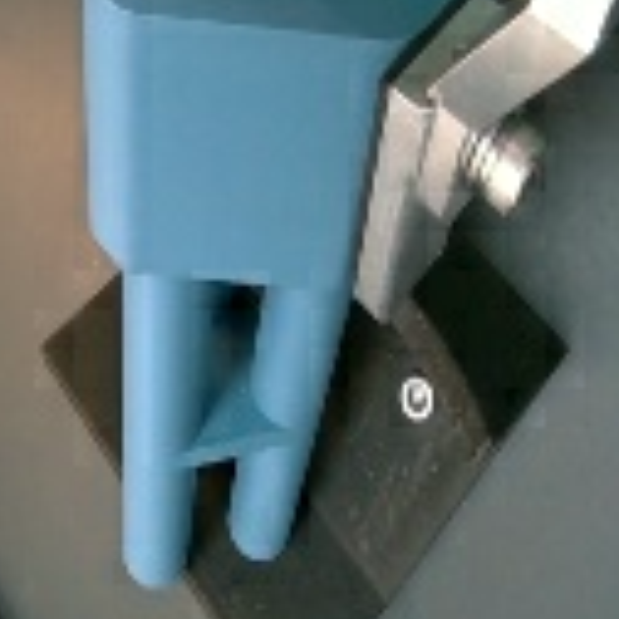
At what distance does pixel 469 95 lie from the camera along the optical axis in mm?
111

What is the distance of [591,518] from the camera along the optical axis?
0.698 feet

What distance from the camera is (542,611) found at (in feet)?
0.72

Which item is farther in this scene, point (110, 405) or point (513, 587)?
point (110, 405)

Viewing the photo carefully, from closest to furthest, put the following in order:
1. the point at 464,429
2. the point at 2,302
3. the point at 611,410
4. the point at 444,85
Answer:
1. the point at 444,85
2. the point at 464,429
3. the point at 611,410
4. the point at 2,302

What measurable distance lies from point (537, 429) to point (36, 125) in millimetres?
199

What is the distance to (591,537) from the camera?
213 millimetres

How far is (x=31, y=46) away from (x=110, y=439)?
127 millimetres

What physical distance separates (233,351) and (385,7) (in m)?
0.09

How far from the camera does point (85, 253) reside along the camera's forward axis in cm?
28.5

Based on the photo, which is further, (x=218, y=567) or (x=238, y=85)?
(x=218, y=567)

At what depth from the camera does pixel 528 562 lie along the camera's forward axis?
22.2 cm

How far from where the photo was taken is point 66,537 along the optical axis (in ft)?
1.00

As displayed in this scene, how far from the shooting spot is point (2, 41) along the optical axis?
11.56 inches

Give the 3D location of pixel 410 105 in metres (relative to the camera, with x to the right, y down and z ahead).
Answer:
(0.015, -0.023, 0.117)

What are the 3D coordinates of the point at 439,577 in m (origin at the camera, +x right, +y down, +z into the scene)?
(0.038, 0.059, 0.234)

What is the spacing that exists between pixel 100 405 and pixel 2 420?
0.10 meters

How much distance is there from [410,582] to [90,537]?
5.16 inches

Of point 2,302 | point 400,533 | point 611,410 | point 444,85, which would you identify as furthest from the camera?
point 2,302

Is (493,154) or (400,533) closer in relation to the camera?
(493,154)

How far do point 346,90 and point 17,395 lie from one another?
232 millimetres

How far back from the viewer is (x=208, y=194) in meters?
0.14

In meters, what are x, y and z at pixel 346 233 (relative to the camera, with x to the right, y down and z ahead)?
(0.006, -0.010, 0.140)
